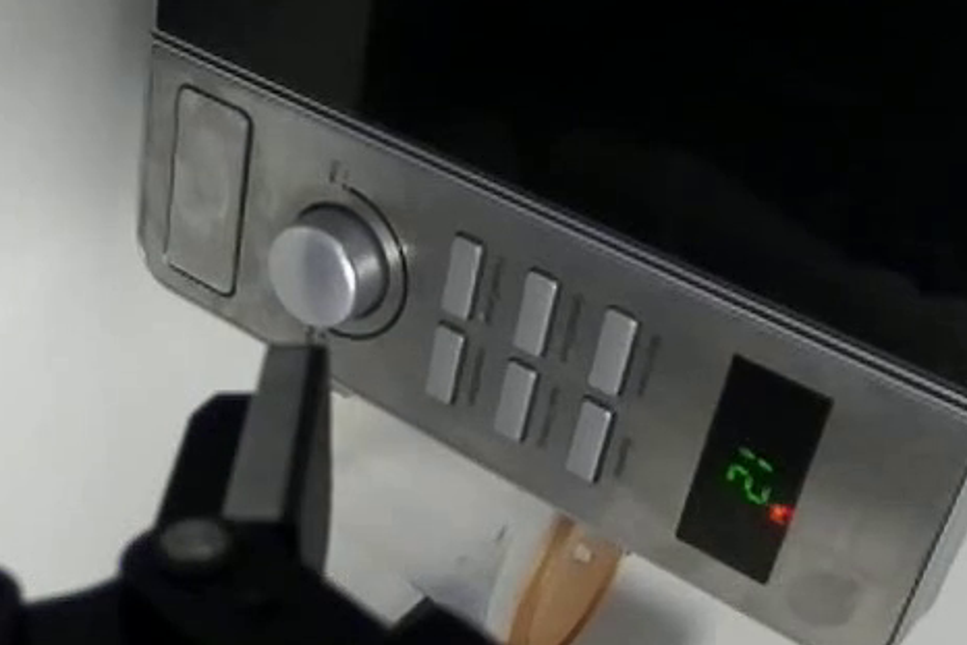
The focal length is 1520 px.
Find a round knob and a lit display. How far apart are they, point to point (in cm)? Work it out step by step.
Round knob: pixel (330, 270), depth ≈ 37.1 cm
Lit display: pixel (754, 471), depth ≈ 32.7 cm
Offset in the image plane ≈ 10.4 cm
Depth offset = 37.1 - 32.7 = 4.4 cm
Distance = sqrt(offset in the image plane^2 + depth offset^2) = sqrt(10.4^2 + 4.4^2) = 11.3 cm
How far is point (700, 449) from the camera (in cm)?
33.4
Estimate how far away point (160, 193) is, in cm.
41.5
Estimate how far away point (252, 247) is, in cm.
39.9
